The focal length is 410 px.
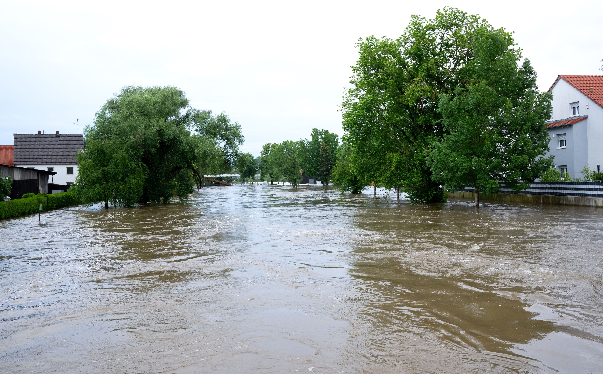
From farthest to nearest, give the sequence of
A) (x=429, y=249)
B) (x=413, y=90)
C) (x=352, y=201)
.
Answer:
(x=352, y=201), (x=413, y=90), (x=429, y=249)

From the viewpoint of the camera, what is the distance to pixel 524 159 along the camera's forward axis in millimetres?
22234

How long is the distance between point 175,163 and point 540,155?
85.7 feet

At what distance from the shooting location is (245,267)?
9.74 meters

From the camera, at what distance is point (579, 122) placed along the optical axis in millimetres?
32500

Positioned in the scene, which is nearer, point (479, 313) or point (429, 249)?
point (479, 313)

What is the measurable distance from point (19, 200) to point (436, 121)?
87.3 ft

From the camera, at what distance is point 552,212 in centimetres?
2220

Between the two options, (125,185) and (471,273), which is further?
(125,185)

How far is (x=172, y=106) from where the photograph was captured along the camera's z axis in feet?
109

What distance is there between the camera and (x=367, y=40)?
2952 centimetres

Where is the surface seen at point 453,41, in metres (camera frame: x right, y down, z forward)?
(10.34, -9.89, 28.22)

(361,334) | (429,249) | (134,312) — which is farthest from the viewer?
(429,249)

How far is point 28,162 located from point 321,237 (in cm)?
6011

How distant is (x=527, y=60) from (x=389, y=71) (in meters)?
8.25

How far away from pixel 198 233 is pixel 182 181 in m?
21.0

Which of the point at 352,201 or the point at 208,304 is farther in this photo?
the point at 352,201

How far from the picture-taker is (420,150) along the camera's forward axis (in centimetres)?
2834

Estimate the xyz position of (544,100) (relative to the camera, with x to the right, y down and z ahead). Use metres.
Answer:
(14.05, -4.99, 23.92)

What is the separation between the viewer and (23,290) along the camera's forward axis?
26.7ft

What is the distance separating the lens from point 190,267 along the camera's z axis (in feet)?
32.6

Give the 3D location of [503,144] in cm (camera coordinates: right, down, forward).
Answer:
(1153, -241, 2364)

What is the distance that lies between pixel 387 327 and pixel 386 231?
10697mm
